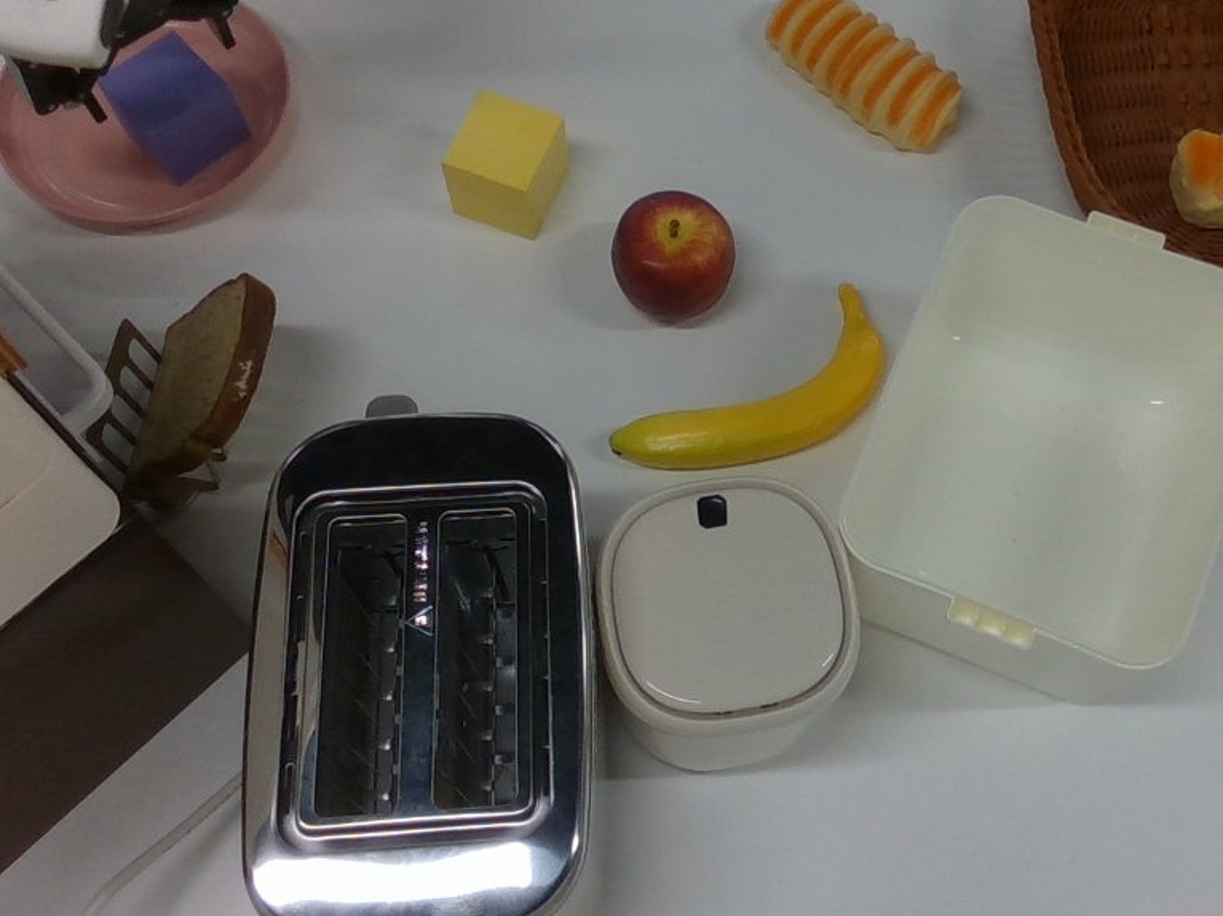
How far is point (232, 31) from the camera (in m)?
0.915
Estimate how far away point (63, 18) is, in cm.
70.5
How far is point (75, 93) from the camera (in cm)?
85.1
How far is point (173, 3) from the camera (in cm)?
83.4
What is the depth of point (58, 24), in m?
0.705
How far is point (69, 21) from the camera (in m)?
0.705
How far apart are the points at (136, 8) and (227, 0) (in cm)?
10.7
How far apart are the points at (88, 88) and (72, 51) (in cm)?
15.8
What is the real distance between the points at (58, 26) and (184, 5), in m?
0.145
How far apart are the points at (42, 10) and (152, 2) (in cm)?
8.7
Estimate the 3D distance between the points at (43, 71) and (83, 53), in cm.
12.6
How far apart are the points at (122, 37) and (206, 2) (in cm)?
6.2
